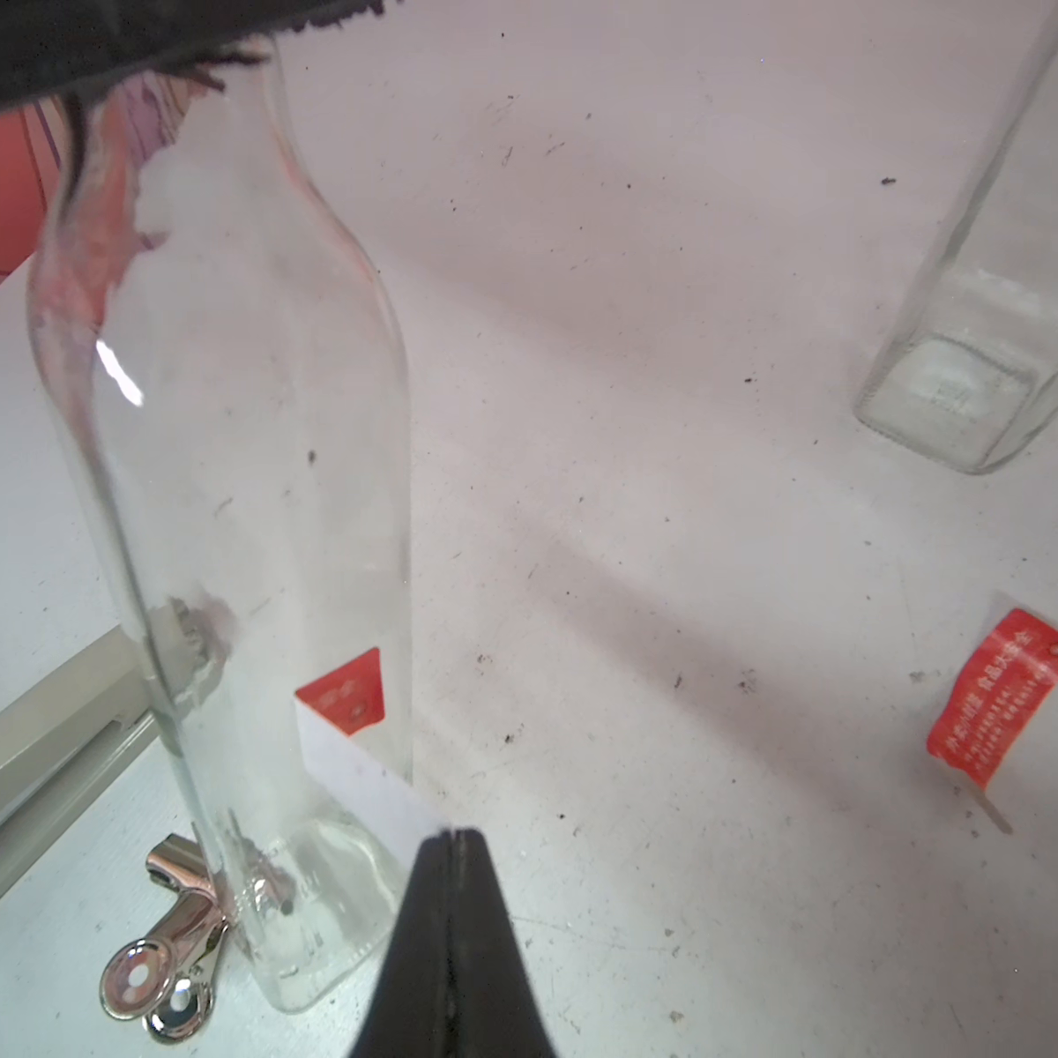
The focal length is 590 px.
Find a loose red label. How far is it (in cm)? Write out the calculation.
Position in the image: (1005, 704)
Opposite edges: (946, 764), (1052, 626)
Span in the image = √((1052 - 946)² + (764 - 626)²) = 174 px
Physical span ≈ 5.5 cm
Distance = focal length × physical span / span in the image = 590 × 5.5 / 174 = 18.6 cm
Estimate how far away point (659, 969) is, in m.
0.189
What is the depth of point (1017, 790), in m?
0.184
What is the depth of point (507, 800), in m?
0.220
